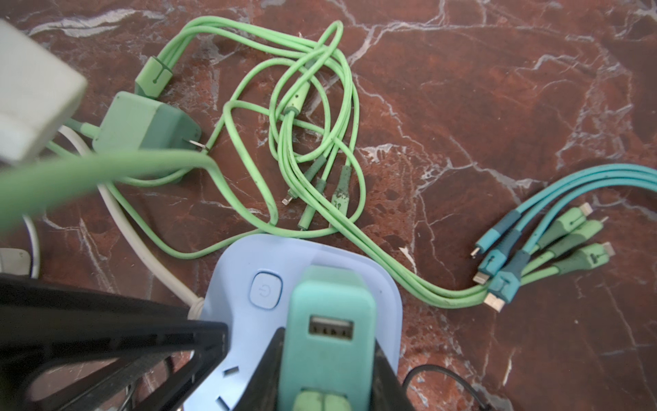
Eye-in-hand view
(1) Suppose a lens blur is added that grows stronger with distance from the camera. Which of the button at (268,284) or the teal charger plug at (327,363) would be less blurred?
Solution: The teal charger plug.
(2) If a flash went off at the camera, which object would its light reach first, the button at (268,284) or the teal charger plug?
Solution: The teal charger plug.
